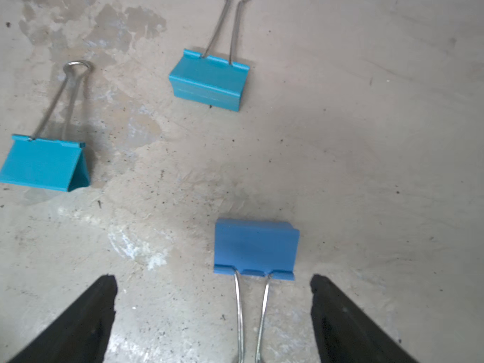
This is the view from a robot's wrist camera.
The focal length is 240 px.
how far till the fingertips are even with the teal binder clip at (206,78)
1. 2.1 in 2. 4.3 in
2.

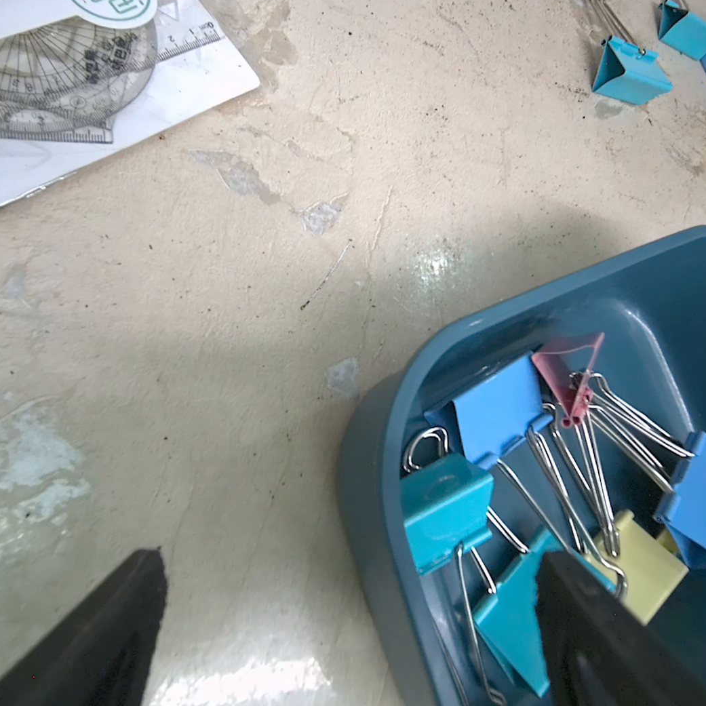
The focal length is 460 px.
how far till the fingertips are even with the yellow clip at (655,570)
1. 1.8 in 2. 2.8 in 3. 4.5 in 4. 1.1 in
2.

